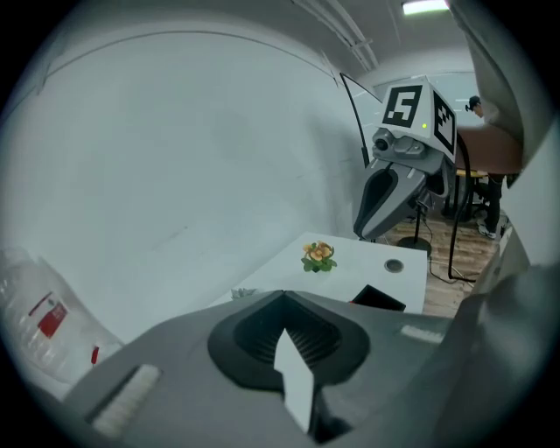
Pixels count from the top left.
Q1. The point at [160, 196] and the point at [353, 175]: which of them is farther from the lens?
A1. The point at [353, 175] is more distant.

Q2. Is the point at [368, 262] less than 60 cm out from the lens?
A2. Yep.

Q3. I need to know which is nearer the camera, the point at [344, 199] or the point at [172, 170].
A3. I'd say the point at [172, 170].

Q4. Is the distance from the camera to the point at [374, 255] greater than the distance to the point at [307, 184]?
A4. Nope.

